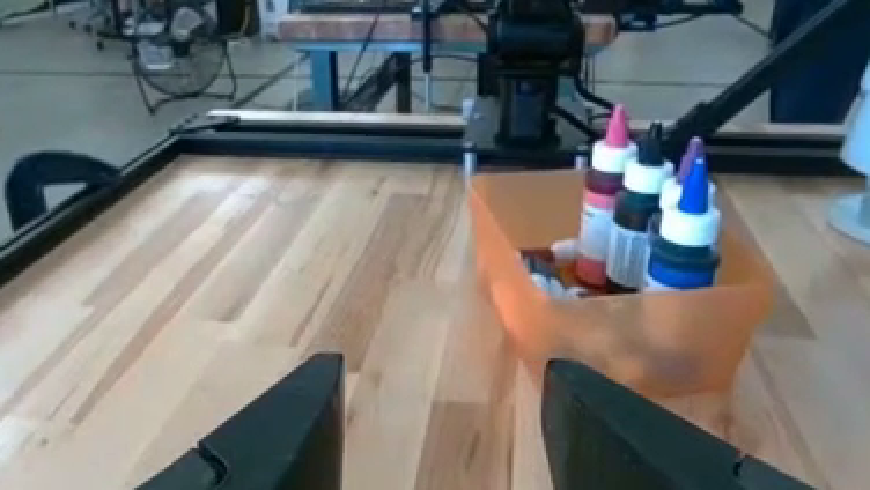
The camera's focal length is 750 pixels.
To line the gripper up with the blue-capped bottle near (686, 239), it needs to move 13.8 cm to the right.
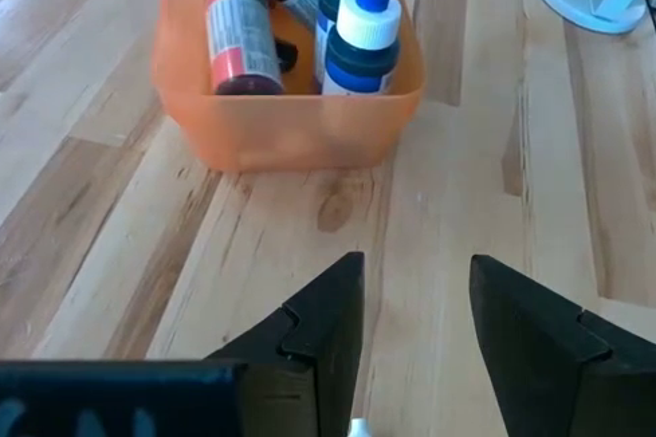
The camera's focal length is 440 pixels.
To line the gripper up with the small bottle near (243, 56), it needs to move 8.1 cm to the left.
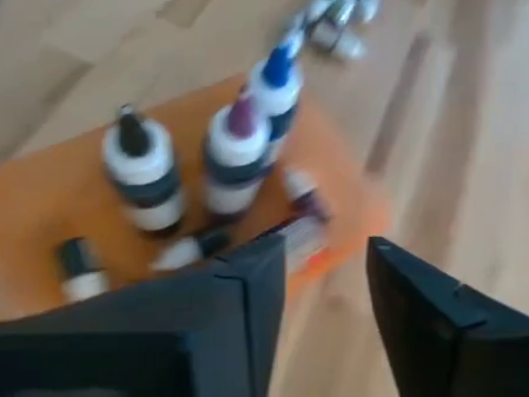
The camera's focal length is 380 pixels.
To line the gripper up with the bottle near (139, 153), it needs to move 7.7 cm to the left.
